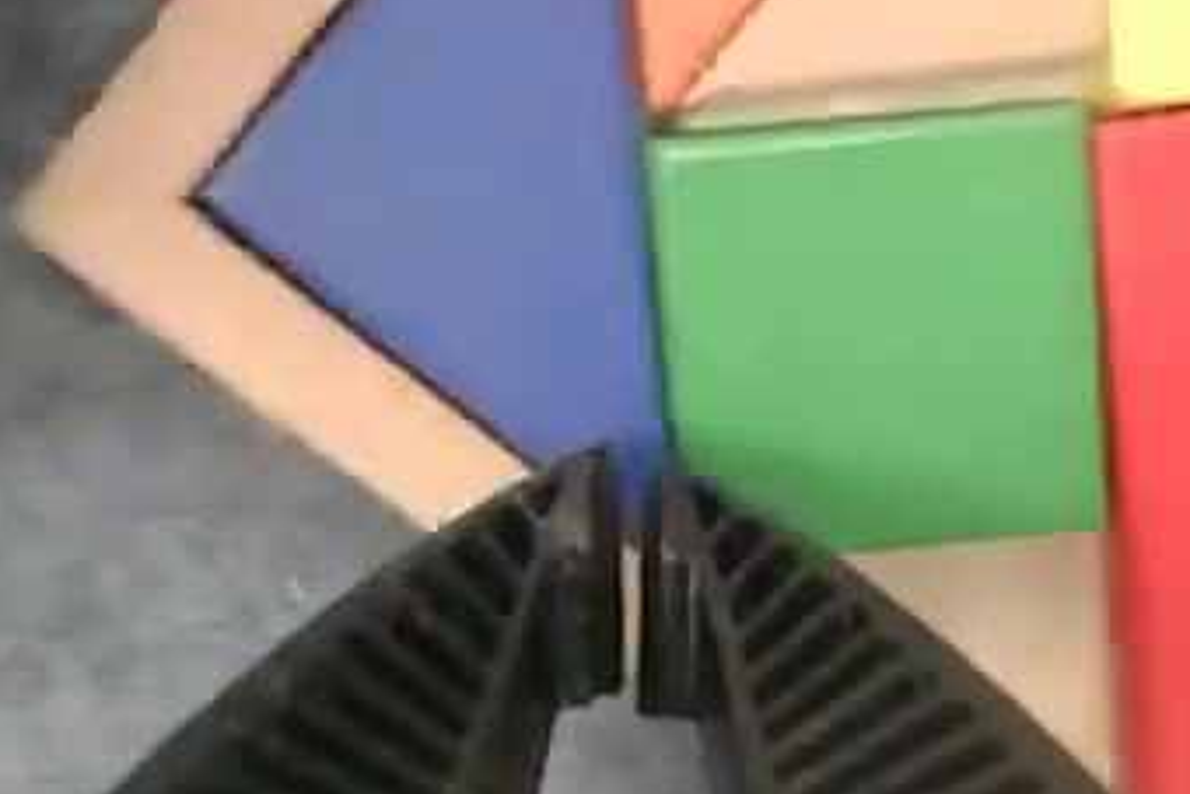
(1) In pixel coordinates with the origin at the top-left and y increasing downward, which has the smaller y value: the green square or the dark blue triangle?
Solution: the dark blue triangle
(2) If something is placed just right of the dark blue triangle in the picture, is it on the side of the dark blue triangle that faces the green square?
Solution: yes
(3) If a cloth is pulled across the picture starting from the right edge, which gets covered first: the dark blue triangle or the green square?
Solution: the green square
